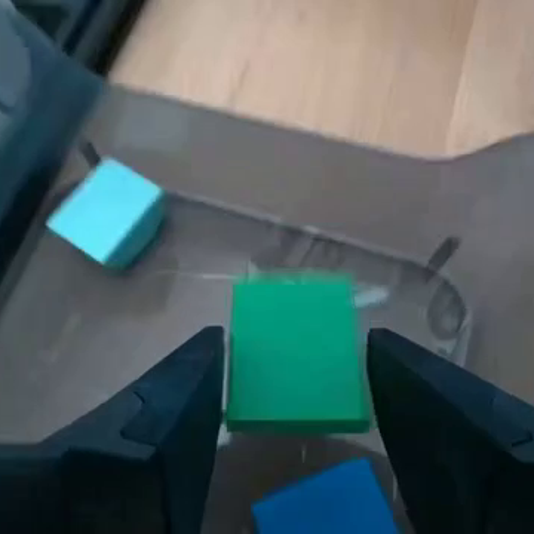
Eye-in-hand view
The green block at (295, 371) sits 99 millimetres from the camera.
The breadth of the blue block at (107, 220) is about 35 millimetres.
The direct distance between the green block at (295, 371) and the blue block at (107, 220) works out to 112 millimetres.
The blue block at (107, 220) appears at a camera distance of 182 millimetres.
